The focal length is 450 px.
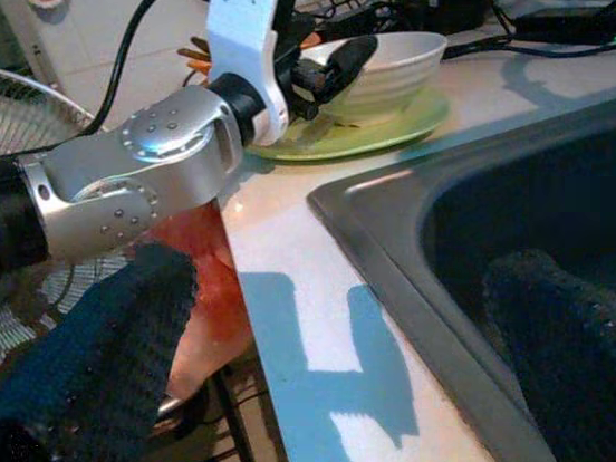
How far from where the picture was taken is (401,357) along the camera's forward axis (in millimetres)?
198

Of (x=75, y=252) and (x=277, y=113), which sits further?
(x=277, y=113)

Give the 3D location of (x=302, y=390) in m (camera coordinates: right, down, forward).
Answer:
(-0.002, 0.069, 0.196)

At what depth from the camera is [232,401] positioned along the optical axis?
89.0 centimetres

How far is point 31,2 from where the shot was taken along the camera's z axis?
2.440 ft

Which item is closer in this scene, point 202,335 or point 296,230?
point 296,230

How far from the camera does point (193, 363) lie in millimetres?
577

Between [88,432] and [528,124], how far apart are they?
0.40 metres

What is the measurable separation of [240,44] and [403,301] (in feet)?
0.59

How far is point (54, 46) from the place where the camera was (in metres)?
0.78

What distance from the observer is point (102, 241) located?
9.66 inches

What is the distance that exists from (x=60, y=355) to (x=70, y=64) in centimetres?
89.5

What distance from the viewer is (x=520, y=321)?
8.8 centimetres

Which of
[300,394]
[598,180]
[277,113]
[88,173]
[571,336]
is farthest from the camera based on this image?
[598,180]

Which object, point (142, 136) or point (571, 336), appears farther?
point (142, 136)

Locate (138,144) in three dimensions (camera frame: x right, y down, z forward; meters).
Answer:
(-0.093, -0.047, 0.244)

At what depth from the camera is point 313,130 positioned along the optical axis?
438 mm

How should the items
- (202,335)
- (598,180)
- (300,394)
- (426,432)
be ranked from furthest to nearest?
(202,335)
(598,180)
(300,394)
(426,432)

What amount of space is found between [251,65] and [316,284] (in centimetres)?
14.0

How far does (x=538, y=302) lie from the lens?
81 mm

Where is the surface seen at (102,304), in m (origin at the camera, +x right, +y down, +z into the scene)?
(-0.033, 0.012, 0.072)

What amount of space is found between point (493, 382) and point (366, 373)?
52 mm

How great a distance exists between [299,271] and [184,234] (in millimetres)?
337
